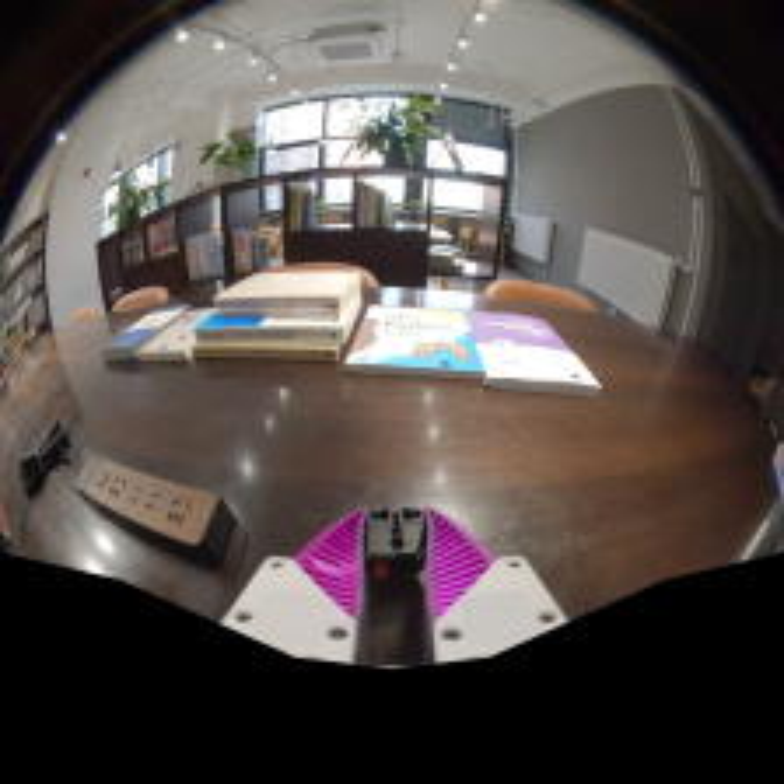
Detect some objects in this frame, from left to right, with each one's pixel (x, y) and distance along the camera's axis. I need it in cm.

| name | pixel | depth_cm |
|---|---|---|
| thick book | [176, 341] | 48.7 |
| thick book | [218, 327] | 44.3 |
| thick book | [260, 292] | 46.7 |
| thick book | [285, 351] | 45.0 |
| thick book | [390, 341] | 48.9 |
| dark wooden bookshelf | [393, 257] | 149.3 |
| brown chair | [502, 288] | 84.2 |
| thick book | [519, 351] | 47.9 |
| white radiator | [533, 236] | 424.4 |
| white radiator | [635, 278] | 201.1 |

